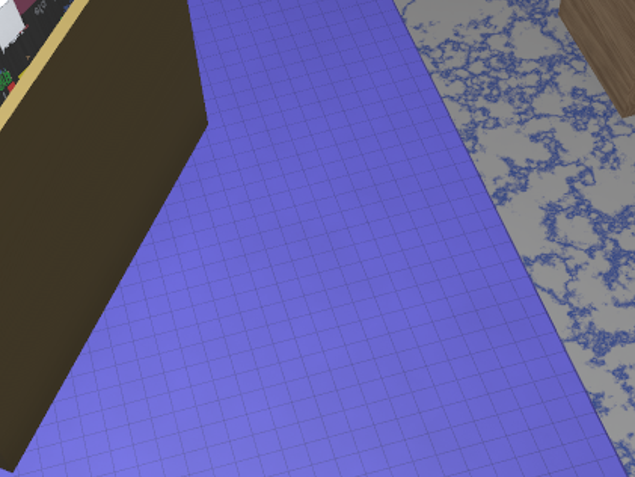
Looking through the camera, the surface at <172, 17> is about 75.0 cm away.
The surface at <504, 23> sits 216.7 cm from the camera.
The estimated depth of the surface at <165, 89> from the camera is 77.2 cm.
The surface at <165, 89> lies at a distance from the surface at <39, 314> of about 18.1 cm.
From where the picture was taken, the surface at <319, 346> is about 75.7 cm away.
